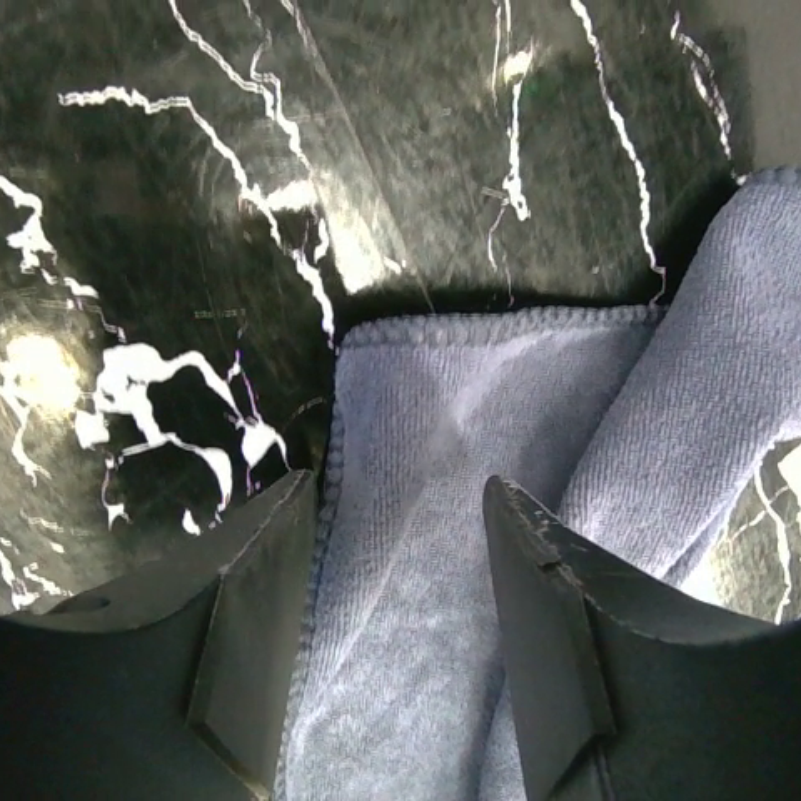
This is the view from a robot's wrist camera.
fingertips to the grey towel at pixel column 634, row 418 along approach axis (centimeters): 1.6
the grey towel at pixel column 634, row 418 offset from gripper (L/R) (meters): right: 0.056
